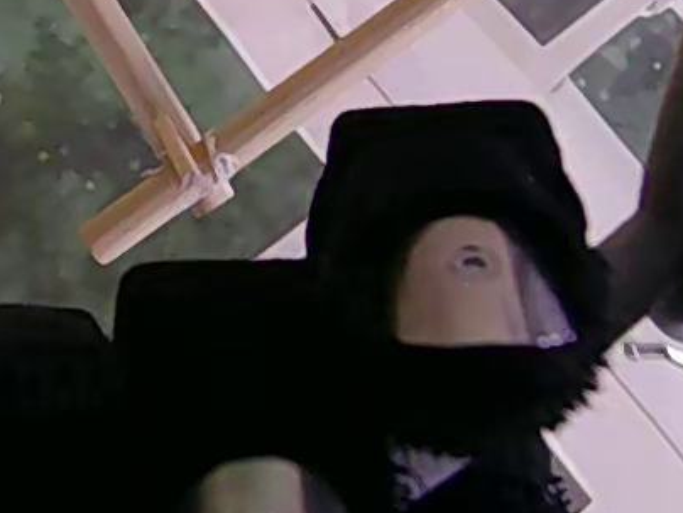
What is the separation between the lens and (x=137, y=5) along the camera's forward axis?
420 millimetres

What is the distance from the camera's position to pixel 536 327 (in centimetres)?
8.8

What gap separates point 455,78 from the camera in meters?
0.461

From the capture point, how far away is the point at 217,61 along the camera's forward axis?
0.428 m

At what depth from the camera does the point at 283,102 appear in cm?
28.9

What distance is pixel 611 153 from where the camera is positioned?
0.482 m

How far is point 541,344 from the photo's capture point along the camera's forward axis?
8.7 centimetres

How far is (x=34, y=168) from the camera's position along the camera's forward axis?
0.410 metres

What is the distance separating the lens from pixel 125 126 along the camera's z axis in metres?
0.417
